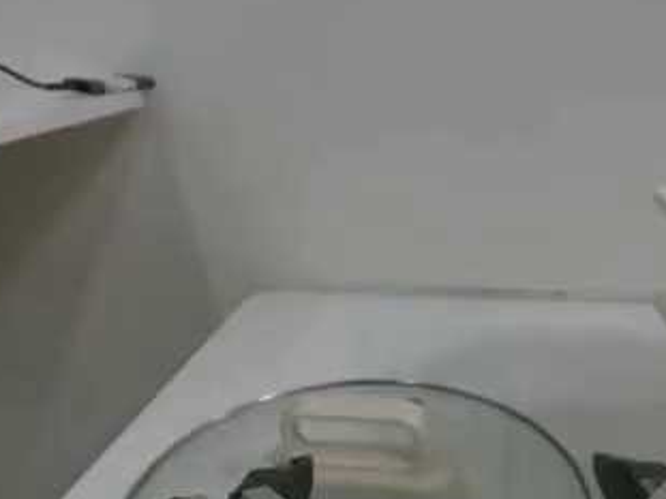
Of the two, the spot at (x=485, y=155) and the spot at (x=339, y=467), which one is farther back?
the spot at (x=485, y=155)
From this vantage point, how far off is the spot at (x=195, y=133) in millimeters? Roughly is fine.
about 743 millimeters
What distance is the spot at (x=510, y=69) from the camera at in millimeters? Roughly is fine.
about 644 millimeters
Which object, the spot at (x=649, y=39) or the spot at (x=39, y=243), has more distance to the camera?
the spot at (x=39, y=243)
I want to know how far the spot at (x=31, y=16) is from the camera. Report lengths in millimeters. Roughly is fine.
about 750 millimeters
